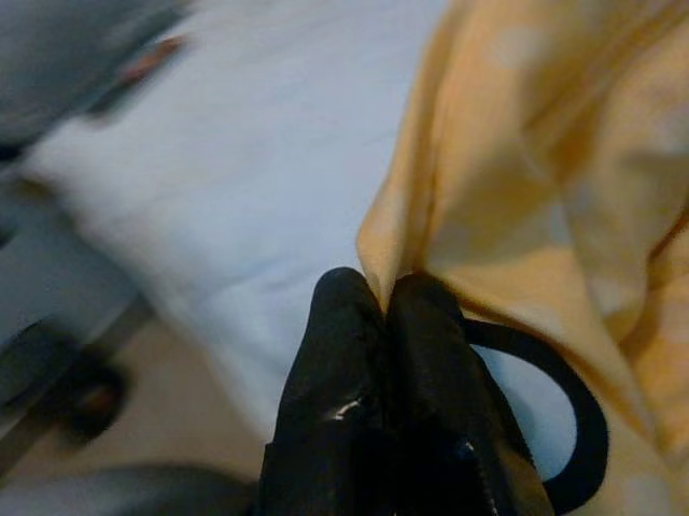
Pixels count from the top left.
Quick one: depth of the spot at pixel x=51, y=157? Give it in centimetres.
Answer: Approx. 82.3cm
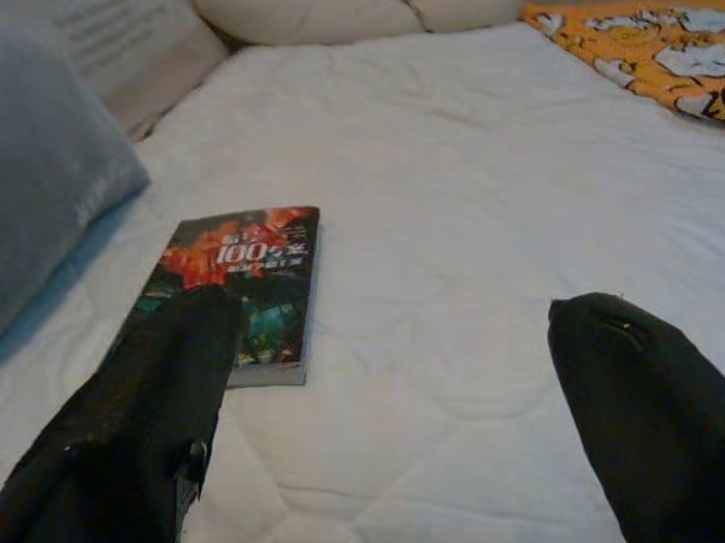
Quick one: depth of the spot at pixel x=39, y=212? Give it in centimetres.
Answer: Approx. 39.8cm
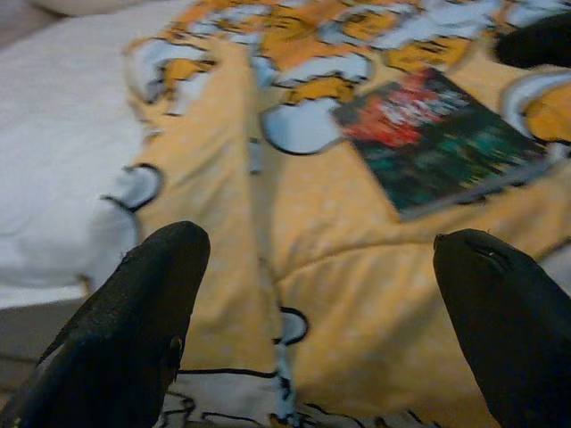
Quick one: depth of the spot at pixel x=232, y=382? Give it in centimetres.
Answer: Approx. 36.2cm
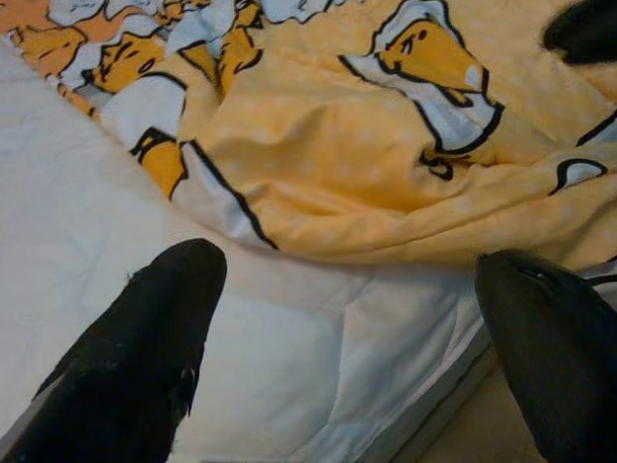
Quick one: depth of the spot at pixel x=525, y=241? Give it in centimetres.
Answer: Approx. 25.3cm
